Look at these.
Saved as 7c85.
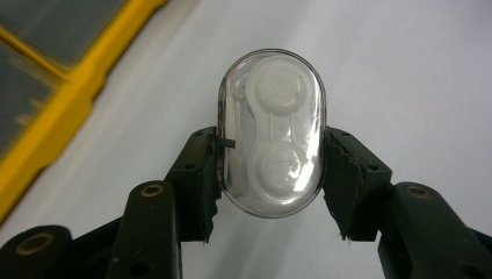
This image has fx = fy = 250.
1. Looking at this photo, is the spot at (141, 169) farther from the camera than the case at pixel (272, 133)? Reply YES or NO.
YES
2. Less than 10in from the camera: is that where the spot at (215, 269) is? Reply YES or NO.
YES
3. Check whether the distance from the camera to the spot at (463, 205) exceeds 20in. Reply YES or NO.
NO
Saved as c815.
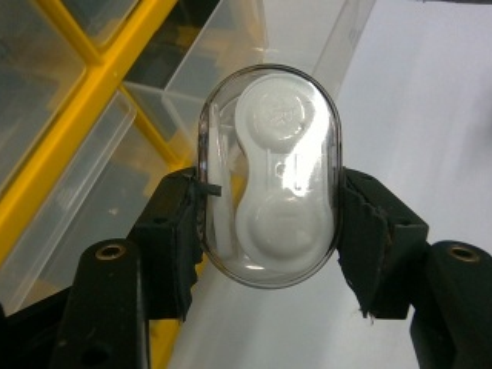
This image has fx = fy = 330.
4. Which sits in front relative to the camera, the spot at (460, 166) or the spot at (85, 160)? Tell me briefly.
The spot at (85, 160), it seems.
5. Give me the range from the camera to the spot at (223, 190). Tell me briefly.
About 3.3in from the camera.
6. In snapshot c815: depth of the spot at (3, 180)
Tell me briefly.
Looks like 5.2in.
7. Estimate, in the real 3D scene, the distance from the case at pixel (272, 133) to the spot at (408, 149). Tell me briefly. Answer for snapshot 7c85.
Straight line: 5.5in.
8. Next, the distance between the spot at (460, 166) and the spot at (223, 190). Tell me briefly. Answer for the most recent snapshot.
Close to 12.4in.
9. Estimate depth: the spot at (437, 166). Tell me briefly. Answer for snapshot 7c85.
Its depth is about 6.6in.
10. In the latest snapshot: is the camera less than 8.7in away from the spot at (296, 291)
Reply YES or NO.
NO
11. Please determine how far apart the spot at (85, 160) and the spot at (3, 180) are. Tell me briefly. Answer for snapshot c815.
~1.3in
